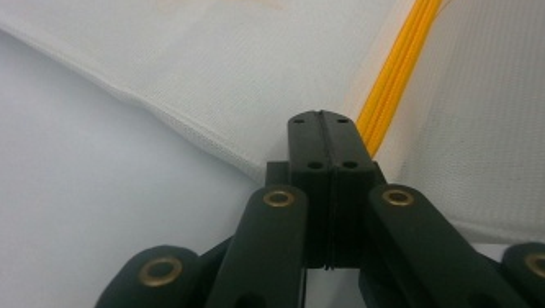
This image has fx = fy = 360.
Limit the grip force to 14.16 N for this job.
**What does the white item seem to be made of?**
Mesh-like woven fabric

**What's the camera's distance to the point at (261, 51)? (in inches)**
5.2

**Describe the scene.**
A black gripper with brass-coloured rings at its joints reaches over white mesh-like fabric on a pale surface. A bright yellow-orange ribbed strip runs across the fabric from the top toward the fingertips.

**I'm trying to tell which is farther from the camera, the spot at pixel (406, 48) or the point at (323, 200).**
spot at pixel (406, 48)

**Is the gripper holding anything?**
Can't tell; its fingertips look closed

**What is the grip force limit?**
14.16 N

